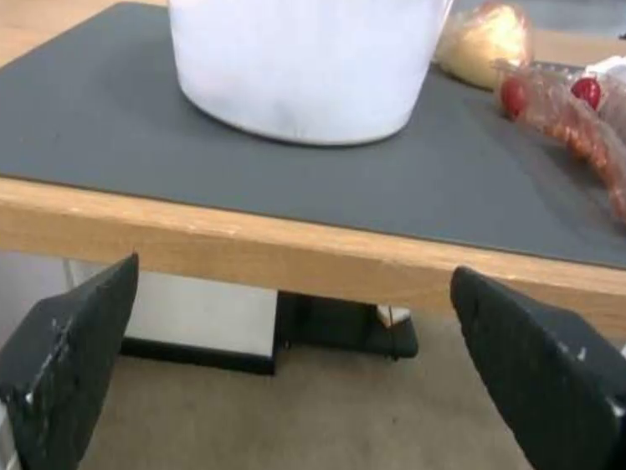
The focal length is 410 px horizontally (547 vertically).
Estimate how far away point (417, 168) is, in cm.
27.1
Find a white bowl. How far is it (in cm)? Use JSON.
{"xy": [305, 59], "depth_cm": 24.1}
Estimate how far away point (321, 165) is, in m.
0.262
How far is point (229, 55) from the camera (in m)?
0.250
